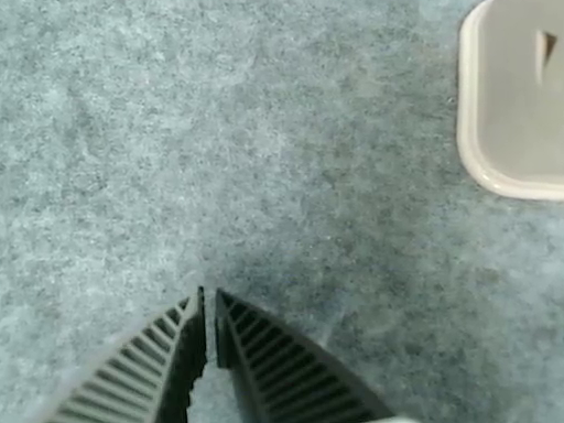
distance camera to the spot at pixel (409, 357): 5 inches
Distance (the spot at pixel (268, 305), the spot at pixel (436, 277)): 2 inches
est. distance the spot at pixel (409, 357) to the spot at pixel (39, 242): 4 inches
